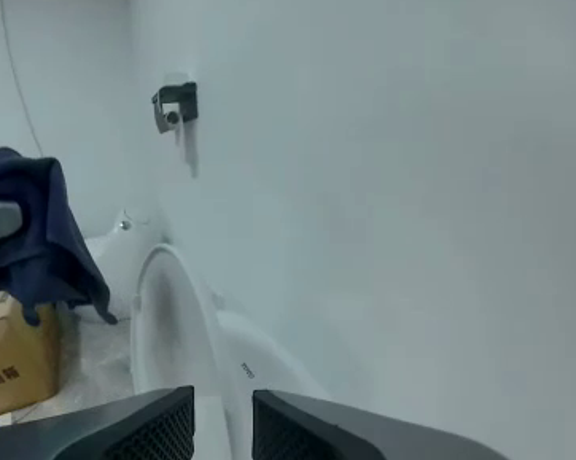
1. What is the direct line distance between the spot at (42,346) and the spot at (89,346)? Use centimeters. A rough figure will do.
roughly 30 centimeters
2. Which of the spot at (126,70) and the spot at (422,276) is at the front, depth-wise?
the spot at (422,276)
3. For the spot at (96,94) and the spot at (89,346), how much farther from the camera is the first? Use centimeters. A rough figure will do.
roughly 32 centimeters
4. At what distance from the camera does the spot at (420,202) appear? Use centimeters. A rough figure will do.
roughly 28 centimeters
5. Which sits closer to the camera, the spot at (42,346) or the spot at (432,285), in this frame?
the spot at (432,285)
